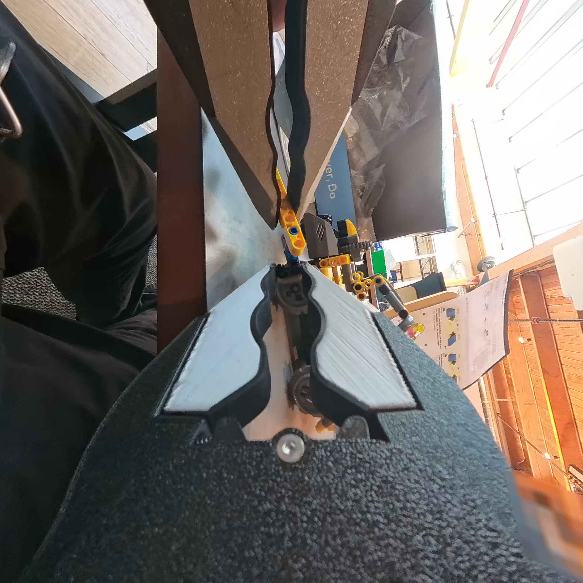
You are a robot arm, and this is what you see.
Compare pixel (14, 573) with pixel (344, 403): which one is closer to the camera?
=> Pixel (344, 403)
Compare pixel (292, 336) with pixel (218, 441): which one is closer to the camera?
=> Pixel (218, 441)
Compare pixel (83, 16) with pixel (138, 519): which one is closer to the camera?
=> Pixel (138, 519)
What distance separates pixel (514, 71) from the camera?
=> 485.8 cm
